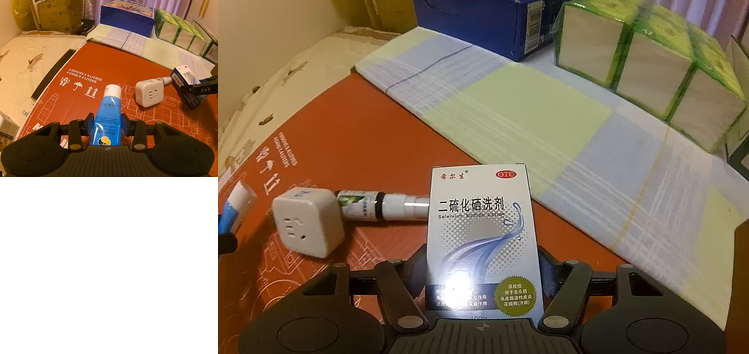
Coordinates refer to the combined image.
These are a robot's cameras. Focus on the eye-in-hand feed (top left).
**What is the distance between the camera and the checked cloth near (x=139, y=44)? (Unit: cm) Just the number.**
36.4

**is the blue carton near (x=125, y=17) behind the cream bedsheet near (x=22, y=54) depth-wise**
No.

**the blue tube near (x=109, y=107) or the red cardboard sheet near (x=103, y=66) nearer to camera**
blue tube

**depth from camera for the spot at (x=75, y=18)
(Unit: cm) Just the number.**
93.0

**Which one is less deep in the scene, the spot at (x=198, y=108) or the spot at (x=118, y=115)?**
spot at (x=118, y=115)

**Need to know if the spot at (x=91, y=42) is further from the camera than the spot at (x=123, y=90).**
Yes.

